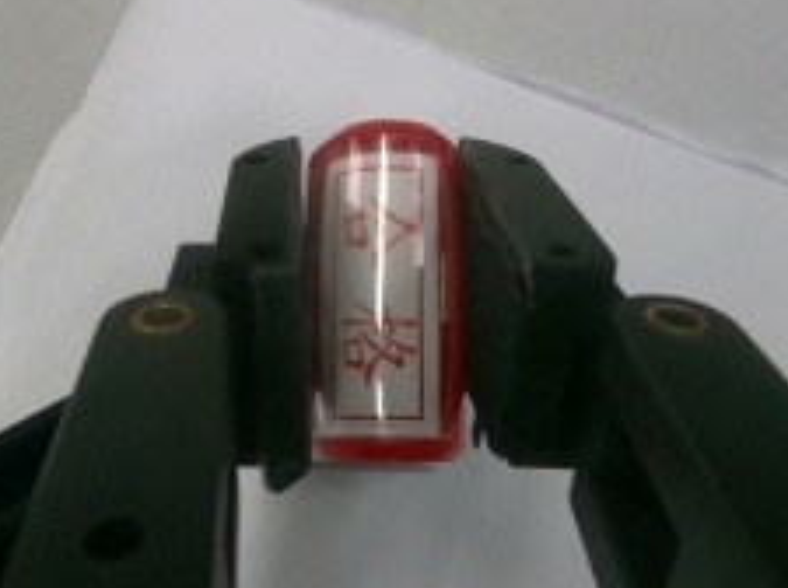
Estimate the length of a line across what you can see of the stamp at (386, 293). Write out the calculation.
True span ≈ 4.8 cm
Opposite edges: (386, 120), (386, 463)
Apparent span = 463 - 120 = 343 px
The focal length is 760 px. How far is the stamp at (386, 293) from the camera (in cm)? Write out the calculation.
Distance = focal length · true span / apparent span = 760 · 4.8 / 343 = 10.6 cm
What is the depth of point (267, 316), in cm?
8.5
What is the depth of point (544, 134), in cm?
14.4
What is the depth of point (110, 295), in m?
0.134
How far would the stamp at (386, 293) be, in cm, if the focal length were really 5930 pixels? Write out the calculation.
Distance = focal length · true span / apparent span = 5930 · 4.8 / 343 = 83.0 cm
